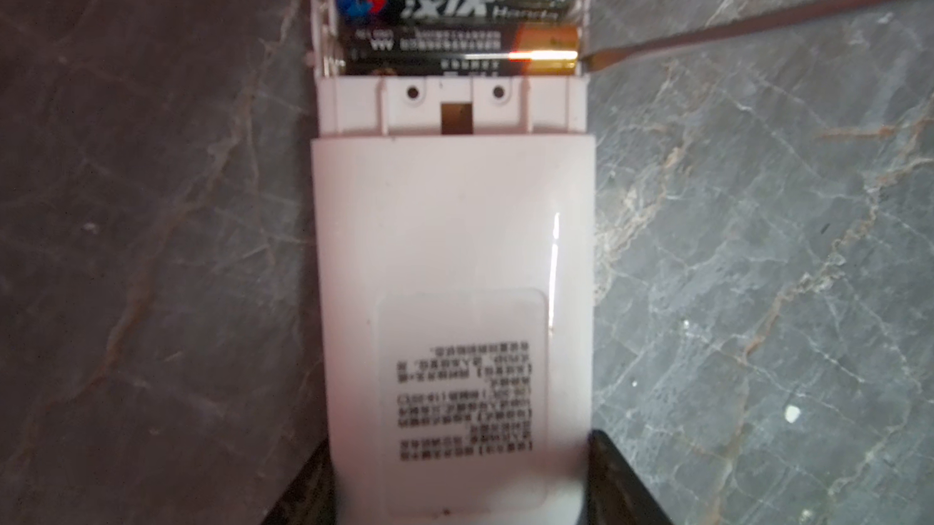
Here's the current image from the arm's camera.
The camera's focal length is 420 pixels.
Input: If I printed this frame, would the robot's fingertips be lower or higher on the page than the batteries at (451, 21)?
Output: In the frame, the robot's fingertips appear lower than the batteries at (451, 21).
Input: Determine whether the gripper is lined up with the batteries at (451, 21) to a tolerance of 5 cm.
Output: No
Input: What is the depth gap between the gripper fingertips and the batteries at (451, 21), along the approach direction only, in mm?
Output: The along-axis distance from the fingertips to the batteries at (451, 21) works out to 24 mm.
